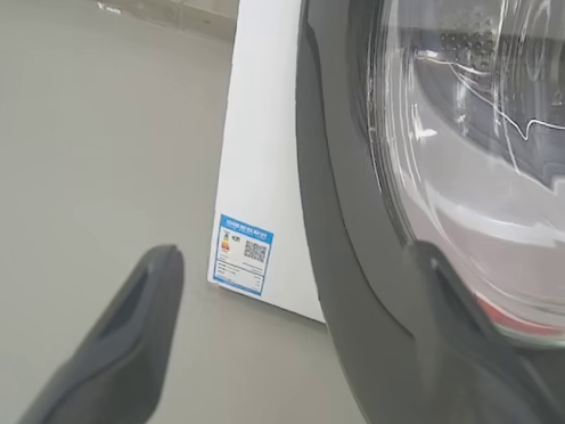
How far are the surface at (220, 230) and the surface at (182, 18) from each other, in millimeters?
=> Just about 727 mm.
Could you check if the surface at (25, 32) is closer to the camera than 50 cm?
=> No.
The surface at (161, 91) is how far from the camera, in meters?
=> Approximately 1.042 m.
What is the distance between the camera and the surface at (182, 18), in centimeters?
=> 119.8 cm, roughly.
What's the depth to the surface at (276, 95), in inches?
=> Roughly 20.6 in from the viewpoint.
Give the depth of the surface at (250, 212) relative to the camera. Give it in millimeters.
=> Looks like 617 mm.
